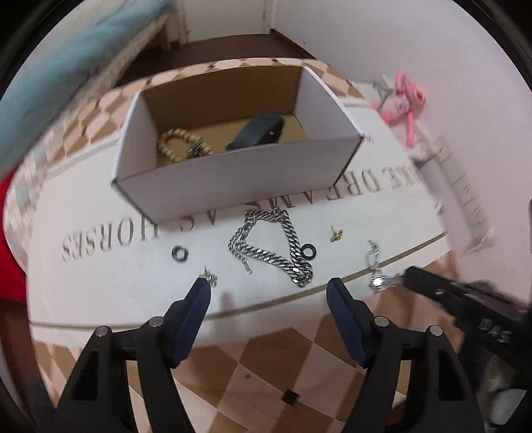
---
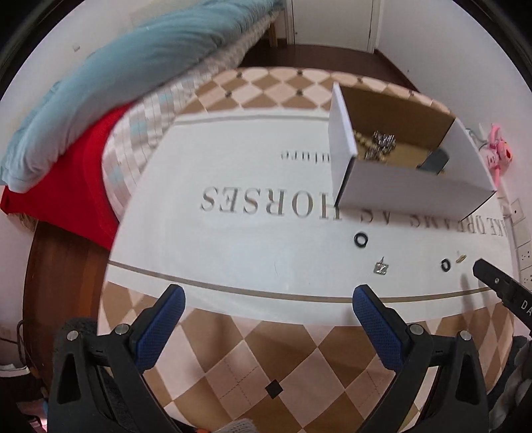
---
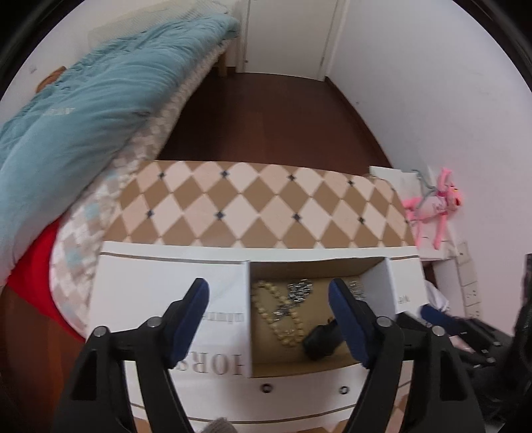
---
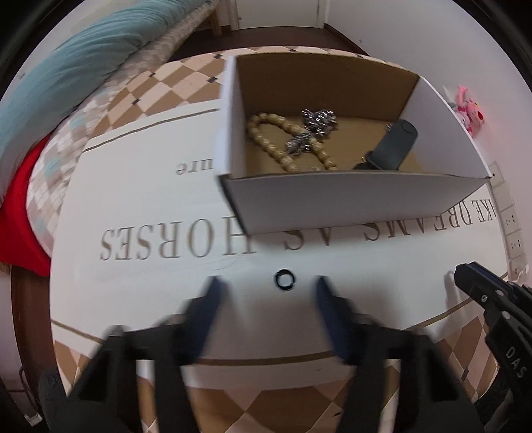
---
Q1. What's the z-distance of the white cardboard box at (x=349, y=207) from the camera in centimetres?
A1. About 10.7 cm

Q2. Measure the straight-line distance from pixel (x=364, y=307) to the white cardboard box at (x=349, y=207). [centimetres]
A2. About 6.9 cm

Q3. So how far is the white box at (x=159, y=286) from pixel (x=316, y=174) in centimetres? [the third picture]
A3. About 32.6 cm

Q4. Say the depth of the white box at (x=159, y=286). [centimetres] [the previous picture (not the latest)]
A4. About 24.2 cm

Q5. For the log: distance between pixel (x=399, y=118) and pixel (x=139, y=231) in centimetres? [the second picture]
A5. About 33.6 cm

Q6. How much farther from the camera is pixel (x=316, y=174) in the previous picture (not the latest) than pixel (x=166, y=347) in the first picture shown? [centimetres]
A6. 30.8 cm

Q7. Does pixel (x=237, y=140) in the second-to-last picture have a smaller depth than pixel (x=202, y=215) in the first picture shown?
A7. No

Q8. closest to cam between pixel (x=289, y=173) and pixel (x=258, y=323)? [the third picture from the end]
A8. Pixel (x=258, y=323)

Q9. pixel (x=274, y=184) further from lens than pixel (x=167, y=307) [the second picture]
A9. Yes

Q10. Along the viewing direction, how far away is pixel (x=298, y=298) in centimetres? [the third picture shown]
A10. About 25.3 cm

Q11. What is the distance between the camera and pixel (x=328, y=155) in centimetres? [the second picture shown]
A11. About 21.6 cm

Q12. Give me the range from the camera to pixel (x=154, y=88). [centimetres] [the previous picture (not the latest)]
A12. About 33.7 cm

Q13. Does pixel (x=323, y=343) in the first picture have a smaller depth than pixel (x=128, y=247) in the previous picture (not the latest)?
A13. Yes

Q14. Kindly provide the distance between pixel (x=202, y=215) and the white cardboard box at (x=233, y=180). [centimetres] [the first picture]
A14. About 5.0 cm

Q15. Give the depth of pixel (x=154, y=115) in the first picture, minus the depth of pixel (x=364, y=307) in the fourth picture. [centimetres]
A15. 5.2 cm

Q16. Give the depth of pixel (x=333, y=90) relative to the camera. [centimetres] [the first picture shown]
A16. About 26.8 cm

